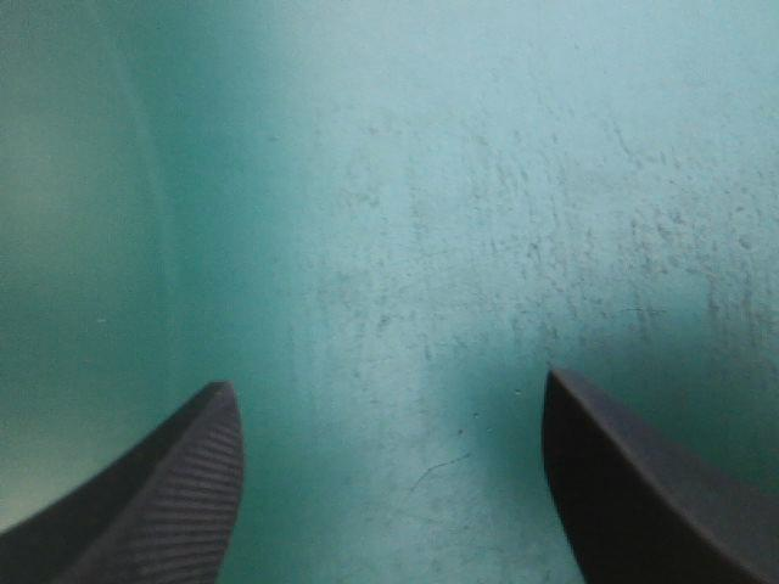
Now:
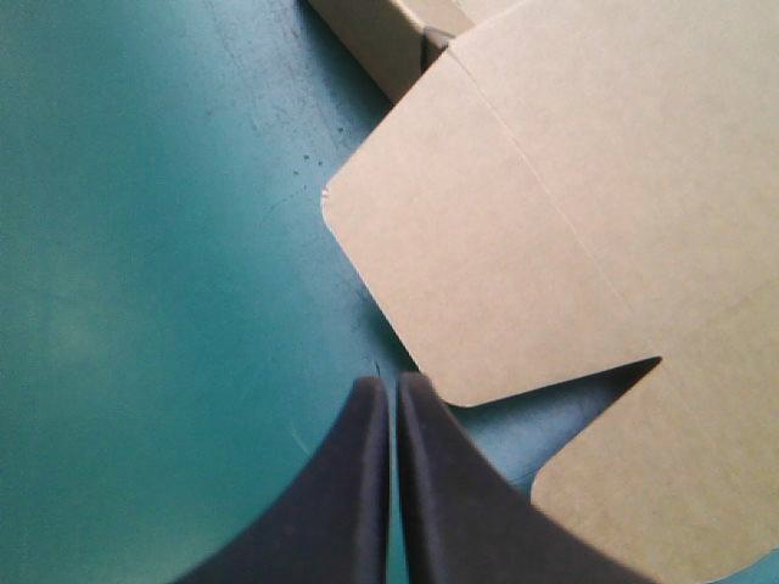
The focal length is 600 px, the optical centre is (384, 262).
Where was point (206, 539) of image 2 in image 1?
out of view
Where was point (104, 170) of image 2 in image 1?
[259, 360]
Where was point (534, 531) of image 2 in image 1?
on the gripper
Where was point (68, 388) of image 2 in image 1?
out of view
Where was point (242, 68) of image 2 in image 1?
[429, 276]
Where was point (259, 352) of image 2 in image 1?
out of view
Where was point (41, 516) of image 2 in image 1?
out of view
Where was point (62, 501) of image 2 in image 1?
out of view
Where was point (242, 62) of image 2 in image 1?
[430, 268]
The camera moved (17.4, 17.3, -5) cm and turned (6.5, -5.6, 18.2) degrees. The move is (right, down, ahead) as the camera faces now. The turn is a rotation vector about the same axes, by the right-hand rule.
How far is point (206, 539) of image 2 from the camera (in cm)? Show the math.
Same point in image 1: out of view, so can't triangulate
Estimated depth ≈ 30.3 cm
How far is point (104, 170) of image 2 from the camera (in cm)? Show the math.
Same point in image 1: (259, 360)
Lens distortion: small
Corrected for the turn = (259, 360) rotated by (-6.5, 5.6, -18.2) degrees = (364, 455)
Disparity in y = 455 - 170 = 285 px
Pixels from centre = 455 - 262 = 193 px
Depth = (focal length · move down - pixels from centre · move ahead) / disparity = (600 · 17.3 - 193 · (-5)) / 285 = (10380 - (-965)) / 285 = 11345 / 285 = 39.8 cm
